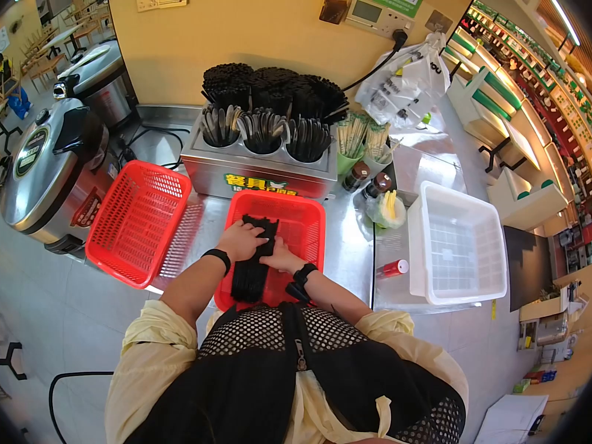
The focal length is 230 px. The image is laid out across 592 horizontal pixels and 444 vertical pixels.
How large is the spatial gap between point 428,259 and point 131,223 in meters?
0.96

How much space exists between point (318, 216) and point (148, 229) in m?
0.54

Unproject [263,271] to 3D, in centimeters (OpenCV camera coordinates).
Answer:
(-9.4, 14.3, 64.5)

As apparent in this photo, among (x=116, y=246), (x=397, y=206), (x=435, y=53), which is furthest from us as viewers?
(x=397, y=206)

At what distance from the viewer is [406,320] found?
0.34 meters

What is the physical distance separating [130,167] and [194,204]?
270 millimetres

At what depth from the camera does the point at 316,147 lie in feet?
1.90

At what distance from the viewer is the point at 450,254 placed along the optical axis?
0.81m

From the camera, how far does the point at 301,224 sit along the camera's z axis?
0.70m

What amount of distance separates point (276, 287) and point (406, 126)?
644mm

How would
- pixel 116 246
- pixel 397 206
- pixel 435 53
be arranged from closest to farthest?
pixel 435 53, pixel 116 246, pixel 397 206

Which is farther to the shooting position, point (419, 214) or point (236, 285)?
point (419, 214)

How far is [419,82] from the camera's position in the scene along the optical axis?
485 millimetres

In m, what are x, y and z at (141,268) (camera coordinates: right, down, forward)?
(-0.444, 0.143, 0.540)

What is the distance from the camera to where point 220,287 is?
532 mm

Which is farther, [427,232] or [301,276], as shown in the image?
[427,232]

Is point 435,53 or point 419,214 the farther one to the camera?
point 419,214

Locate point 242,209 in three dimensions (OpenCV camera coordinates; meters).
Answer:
(-0.162, -0.037, 0.673)

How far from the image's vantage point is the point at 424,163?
4.66 meters

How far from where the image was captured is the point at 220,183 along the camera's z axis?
2.248 ft

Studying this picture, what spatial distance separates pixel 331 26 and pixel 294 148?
14.12 inches

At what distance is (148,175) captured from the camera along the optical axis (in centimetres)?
61.0

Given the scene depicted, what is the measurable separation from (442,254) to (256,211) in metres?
0.77
